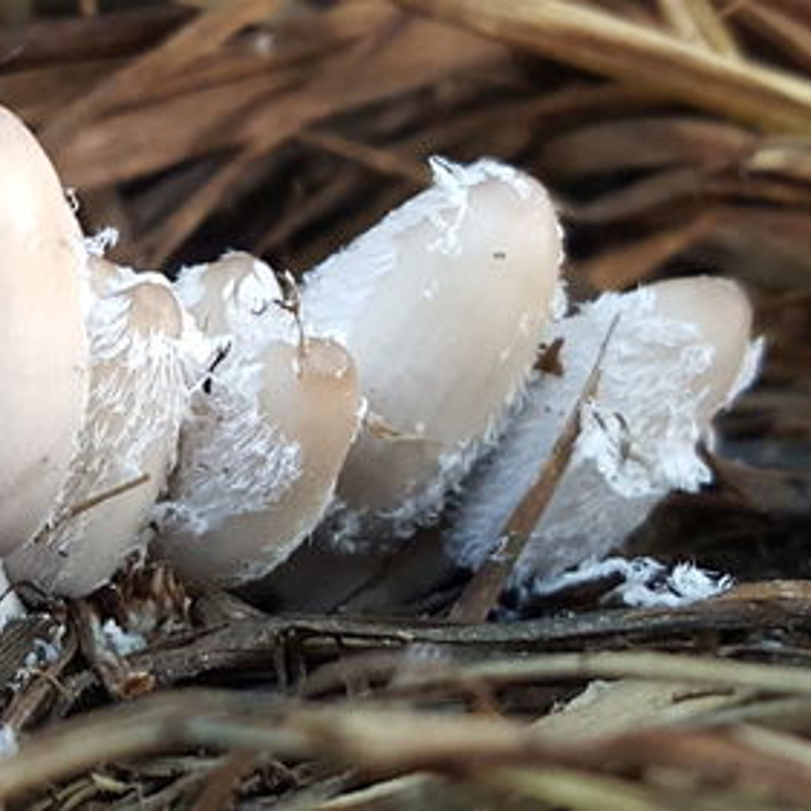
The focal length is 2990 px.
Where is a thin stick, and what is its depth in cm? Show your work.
Pixel: (529, 509)
Opposite edges: (468, 621), (619, 321)
Span in the image = sqrt((619 - 468)^2 + (621 - 321)^2) = 336 px
Real span ≈ 2.7 cm
Depth = focal length * real span / span in the image = 2990 * 2.7 / 336 = 24.0 cm
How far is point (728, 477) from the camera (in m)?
0.280
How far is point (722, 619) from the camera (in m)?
0.230
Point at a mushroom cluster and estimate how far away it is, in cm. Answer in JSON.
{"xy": [99, 414], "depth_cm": 21.6}
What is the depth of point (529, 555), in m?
0.250
